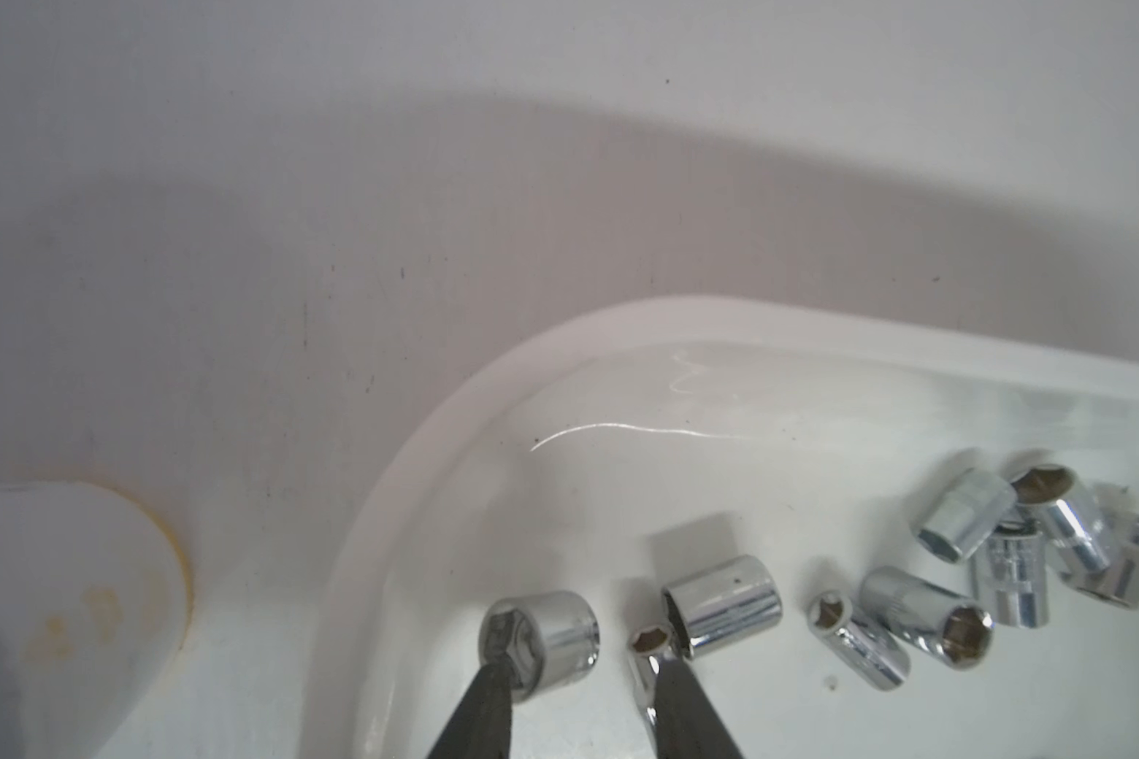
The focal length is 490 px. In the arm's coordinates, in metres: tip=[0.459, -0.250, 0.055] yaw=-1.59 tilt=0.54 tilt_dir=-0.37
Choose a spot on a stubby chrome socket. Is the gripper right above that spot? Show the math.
Stubby chrome socket: at (541, 643)
Going straight down, the gripper lands at: (535, 629)
Offset right in the picture: about 0.001 m
Offset up in the picture: about -0.002 m
Picture right, in the arm's axes = (cos(yaw), sin(yaw)) = (cos(-1.59), sin(-1.59)) = (-0.019, -1.000)
Picture up, in the arm's axes = (-sin(yaw), cos(yaw)) = (1.000, -0.019)
Move = offset right * picture right + offset up * picture up = 0.001 * (-0.019, -1.000) + (-0.002) * (1.000, -0.019) = (-0.002, -0.001) m
New position = tip + move = (0.459, -0.250) + (-0.002, -0.001) = (0.457, -0.251) m
Distance to move = sqrt((-0.002)^2 + (-0.001)^2) = 0.002 m
Lined up (within 0.02 m)? 0.002 < 0.02, so yes
